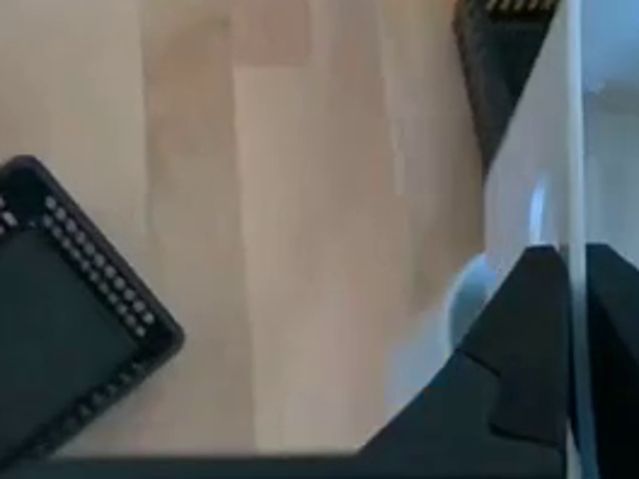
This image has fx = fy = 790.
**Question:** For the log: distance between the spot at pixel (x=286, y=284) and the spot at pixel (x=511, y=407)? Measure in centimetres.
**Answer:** 39.1 centimetres

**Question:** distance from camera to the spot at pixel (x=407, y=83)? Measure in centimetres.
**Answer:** 32.4 centimetres

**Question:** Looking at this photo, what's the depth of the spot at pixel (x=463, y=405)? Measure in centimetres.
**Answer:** 6.5 centimetres

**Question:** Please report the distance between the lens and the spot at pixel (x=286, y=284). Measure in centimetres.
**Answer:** 45.3 centimetres

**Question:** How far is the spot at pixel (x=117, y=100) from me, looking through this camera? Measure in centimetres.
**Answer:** 45.3 centimetres

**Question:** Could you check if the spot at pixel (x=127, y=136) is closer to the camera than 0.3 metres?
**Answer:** nope

